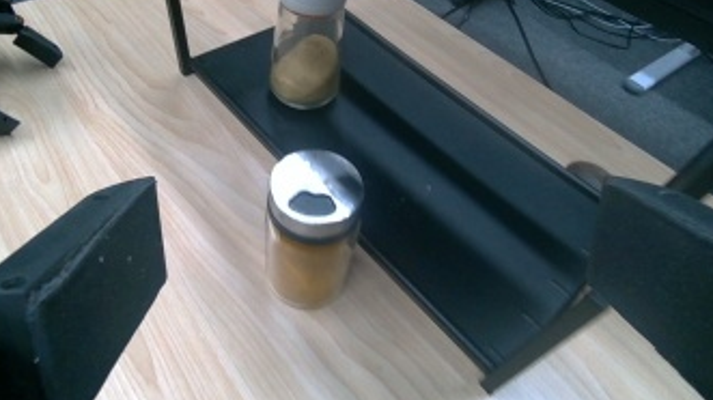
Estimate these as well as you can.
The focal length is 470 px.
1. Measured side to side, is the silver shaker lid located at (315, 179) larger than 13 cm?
No.
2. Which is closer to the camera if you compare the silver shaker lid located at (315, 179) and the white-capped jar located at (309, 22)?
The silver shaker lid.
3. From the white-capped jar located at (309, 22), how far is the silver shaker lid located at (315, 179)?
15.9 cm.
